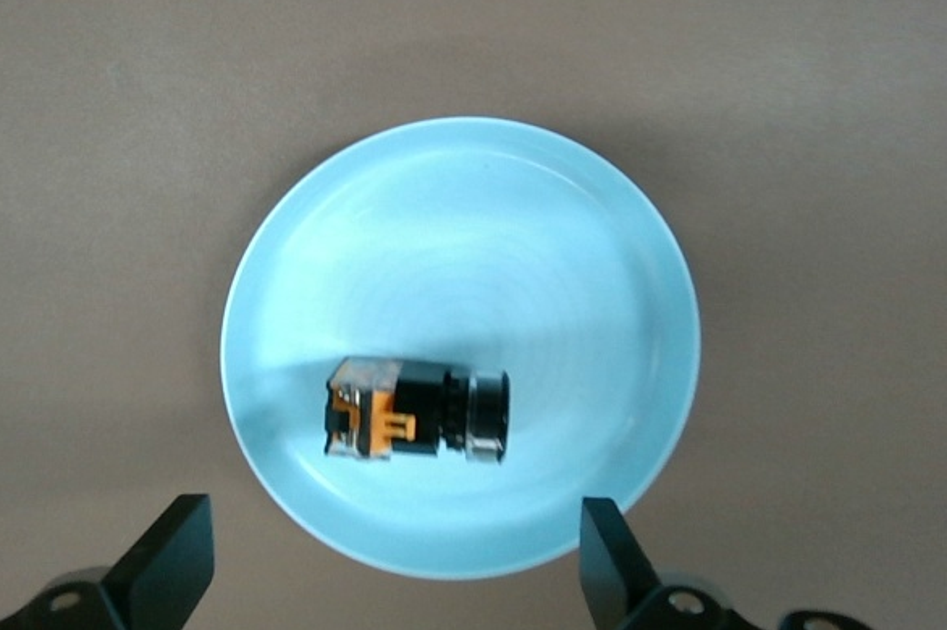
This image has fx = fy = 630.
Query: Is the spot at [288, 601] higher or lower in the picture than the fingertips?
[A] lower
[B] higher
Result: A
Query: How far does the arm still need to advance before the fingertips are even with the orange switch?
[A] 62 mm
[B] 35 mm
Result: A
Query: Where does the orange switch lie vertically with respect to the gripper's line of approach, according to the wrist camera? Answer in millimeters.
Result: up: 14 mm
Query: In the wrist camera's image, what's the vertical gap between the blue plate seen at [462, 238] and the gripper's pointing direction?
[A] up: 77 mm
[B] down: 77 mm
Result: A
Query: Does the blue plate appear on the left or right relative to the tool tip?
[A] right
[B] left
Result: A
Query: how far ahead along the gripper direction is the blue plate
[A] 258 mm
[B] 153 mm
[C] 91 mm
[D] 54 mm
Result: C
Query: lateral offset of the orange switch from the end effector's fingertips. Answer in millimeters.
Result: right: 3 mm
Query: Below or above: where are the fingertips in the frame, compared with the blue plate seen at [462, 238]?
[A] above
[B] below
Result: B
